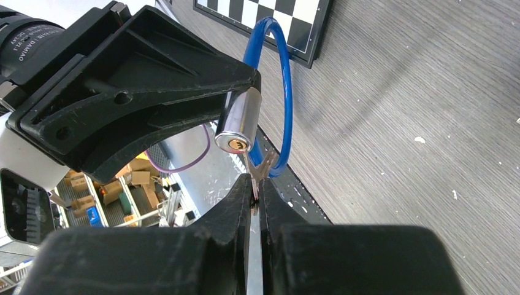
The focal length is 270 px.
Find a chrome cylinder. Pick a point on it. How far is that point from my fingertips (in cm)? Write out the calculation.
Where the fingertips would meet: at (256, 178), depth ≈ 14.9 cm
Chrome cylinder: at (235, 134), depth ≈ 15.9 cm
Forward = object depth - fingertip depth = 15.9 - 14.9 = 1.0 cm
Right of the fingertips ≈ -1.2 cm
Down from the fingertips ≈ -2.5 cm
Straight-line distance = sqrt(forward^2 + right^2 + down^2) = sqrt(1.0^2 + (-1.2)^2 + (-2.5)^2) = 2.9 cm
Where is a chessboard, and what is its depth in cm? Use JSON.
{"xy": [300, 15], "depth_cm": 33.3}
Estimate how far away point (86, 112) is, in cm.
13.3
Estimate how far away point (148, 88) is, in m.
0.148
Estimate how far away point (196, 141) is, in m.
0.723
